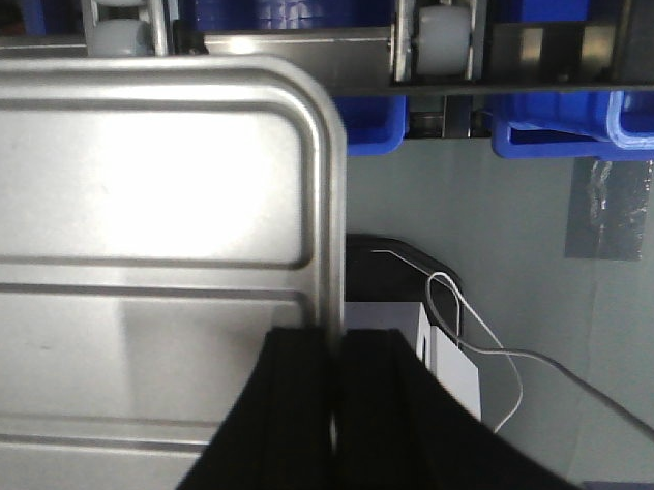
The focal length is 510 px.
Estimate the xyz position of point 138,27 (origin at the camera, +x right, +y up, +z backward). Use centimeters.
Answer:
(-9.0, 10.4, -24.1)

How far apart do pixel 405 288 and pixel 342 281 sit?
84.3cm

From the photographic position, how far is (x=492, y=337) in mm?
1011

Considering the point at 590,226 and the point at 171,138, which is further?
the point at 590,226

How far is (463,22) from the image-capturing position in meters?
0.23

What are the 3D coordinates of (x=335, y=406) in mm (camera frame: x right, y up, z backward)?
(2, -30, -96)

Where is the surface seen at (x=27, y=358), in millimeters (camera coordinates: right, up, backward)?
(-90, -34, -155)

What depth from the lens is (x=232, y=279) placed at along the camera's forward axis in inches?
5.41

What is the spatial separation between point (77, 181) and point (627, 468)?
4.289ft

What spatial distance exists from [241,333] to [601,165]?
0.94 metres

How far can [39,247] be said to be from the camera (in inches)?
5.70

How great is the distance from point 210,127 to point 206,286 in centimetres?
4.3

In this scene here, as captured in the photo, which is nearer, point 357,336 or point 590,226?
point 357,336

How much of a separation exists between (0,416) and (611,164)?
3.211ft

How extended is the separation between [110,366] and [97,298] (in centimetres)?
2.1

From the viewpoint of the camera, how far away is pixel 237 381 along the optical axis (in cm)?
14.4

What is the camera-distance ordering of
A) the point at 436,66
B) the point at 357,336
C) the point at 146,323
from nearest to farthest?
the point at 357,336 → the point at 146,323 → the point at 436,66

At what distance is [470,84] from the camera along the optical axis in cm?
23.9

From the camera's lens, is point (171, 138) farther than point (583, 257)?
No

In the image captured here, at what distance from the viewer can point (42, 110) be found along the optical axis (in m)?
0.13

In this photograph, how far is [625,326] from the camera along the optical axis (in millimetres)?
999

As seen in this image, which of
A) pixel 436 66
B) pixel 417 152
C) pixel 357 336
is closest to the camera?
pixel 357 336

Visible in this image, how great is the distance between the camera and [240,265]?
0.14 m
